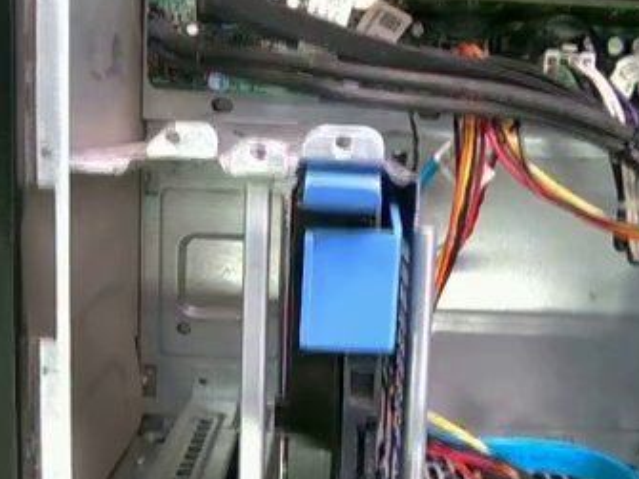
- Estimate how far from the lens the disk near <350, 300> is. Tell me briefly.
- Approximately 16.4 cm.
- 40 cm: is the spot at pixel <636, 308> farther than that from the camera?
- no
- Compared to the spot at pixel <245, 273>, how much farther from the lens is the spot at pixel <638, 367>? Tell me briefly.
- 15.9 cm behind.
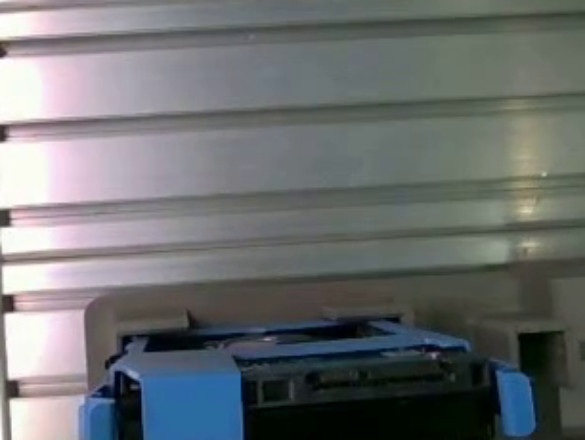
- Estimate how far from the lens the disk near <301, 398> is. Tell me briefly.
- Approximately 20.1 cm.
- 10 cm: is the spot at pixel <218, 383> farther than that from the camera?
- yes
- Compared to the spot at pixel <415, 368>, how much farther from the lens is the spot at pixel <142, 337>? Tell me briefly.
- 9.4 cm behind.
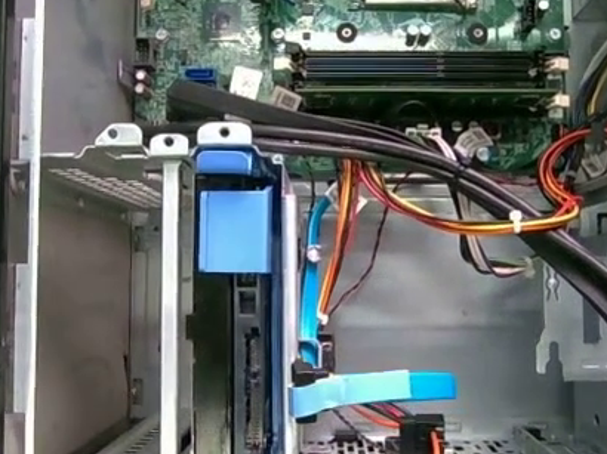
- Estimate how far from the lens the disk near <253, 364> is. Tell me briefly.
- Approximately 18.8 cm.
- 10 cm: is the spot at pixel <169, 169> farther than that from the camera?
- yes
